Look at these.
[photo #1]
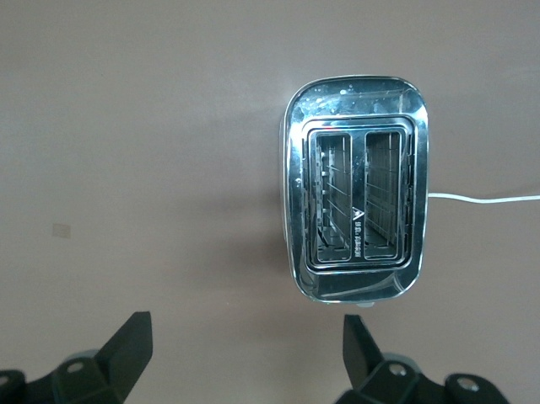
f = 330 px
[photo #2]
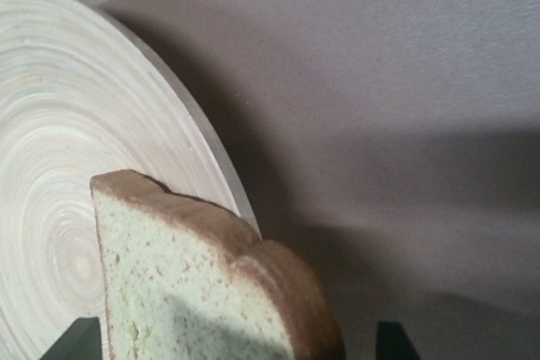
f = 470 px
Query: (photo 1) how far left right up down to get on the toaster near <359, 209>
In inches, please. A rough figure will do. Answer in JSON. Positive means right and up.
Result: {"right_in": 4, "up_in": 1}
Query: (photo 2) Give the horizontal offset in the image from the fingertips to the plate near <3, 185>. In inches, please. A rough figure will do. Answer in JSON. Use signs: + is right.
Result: {"right_in": -6}
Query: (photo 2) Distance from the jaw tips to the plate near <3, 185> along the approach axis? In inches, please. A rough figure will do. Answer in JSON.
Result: {"estimate_in": 6}
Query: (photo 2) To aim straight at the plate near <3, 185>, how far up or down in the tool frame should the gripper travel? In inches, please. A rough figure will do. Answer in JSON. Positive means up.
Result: {"up_in": 1}
